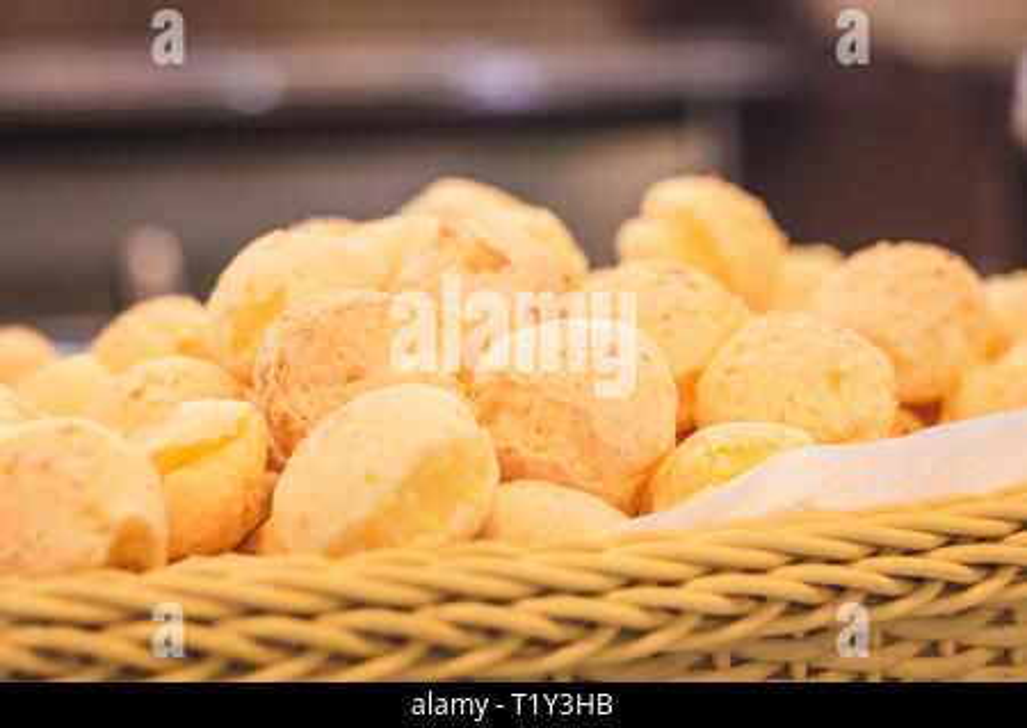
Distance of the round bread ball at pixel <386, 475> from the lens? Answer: 0.395 m
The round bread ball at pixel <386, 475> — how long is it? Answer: 0.053 m
